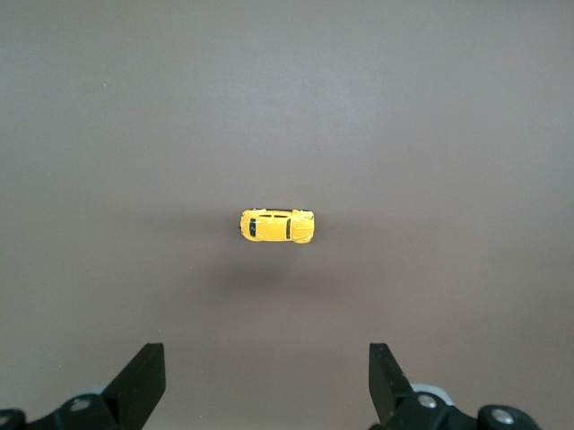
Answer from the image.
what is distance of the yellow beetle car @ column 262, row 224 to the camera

The yellow beetle car @ column 262, row 224 sits about 464 mm away.

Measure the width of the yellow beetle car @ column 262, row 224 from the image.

It's about 43 mm across.

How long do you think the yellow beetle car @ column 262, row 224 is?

Estimated 100 mm.

